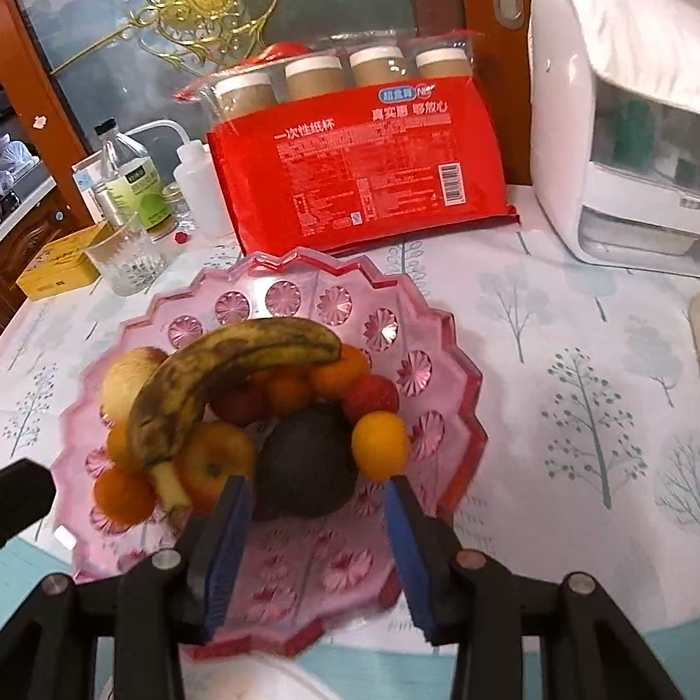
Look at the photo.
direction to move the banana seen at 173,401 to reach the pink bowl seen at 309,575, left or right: right
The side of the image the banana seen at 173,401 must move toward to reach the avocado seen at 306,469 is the right.
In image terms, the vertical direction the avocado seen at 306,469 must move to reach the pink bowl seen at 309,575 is down.
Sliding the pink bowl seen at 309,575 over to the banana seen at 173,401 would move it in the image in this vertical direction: up.
